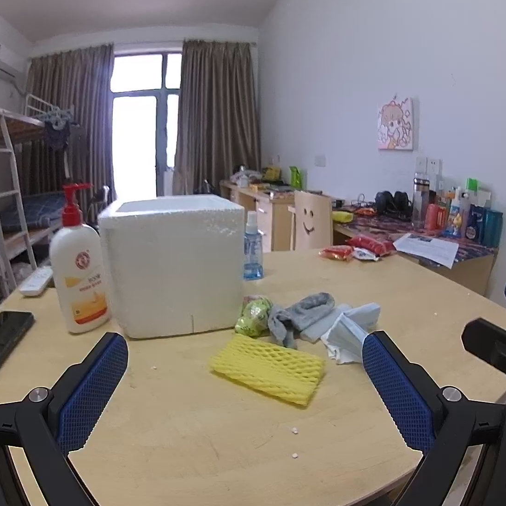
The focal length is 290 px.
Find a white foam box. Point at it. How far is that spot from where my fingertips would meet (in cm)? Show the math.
Where the fingertips would meet: at (244, 325), depth ≈ 13.1 cm
White foam box: at (173, 253), depth ≈ 31.8 cm
Ahead = object depth - fingertip depth = 31.8 - 13.1 = 18.7 cm
Right of the fingertips ≈ -8.0 cm
Down from the fingertips ≈ -3.2 cm
Straight-line distance = √(ahead² + right² + down²) = √(18.7² + (-8.0)² + (-3.2)²) = 20.6 cm
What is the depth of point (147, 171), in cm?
359.7
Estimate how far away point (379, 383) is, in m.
0.088
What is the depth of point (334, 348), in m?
0.312
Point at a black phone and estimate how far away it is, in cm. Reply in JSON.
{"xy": [12, 330], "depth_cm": 29.1}
